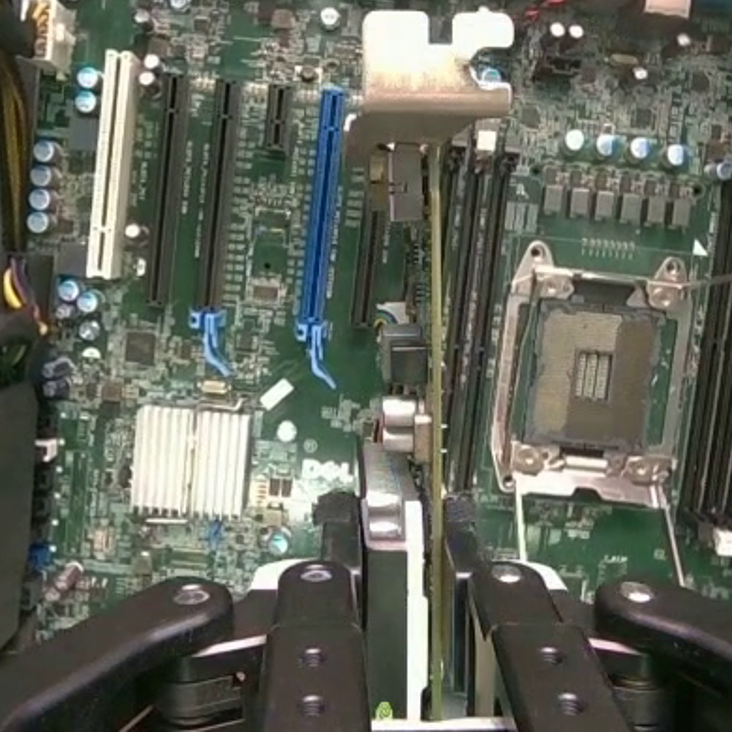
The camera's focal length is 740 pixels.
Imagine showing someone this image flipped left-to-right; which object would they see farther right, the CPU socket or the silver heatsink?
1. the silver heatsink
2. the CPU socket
1
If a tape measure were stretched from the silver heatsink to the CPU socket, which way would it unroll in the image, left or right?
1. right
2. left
1
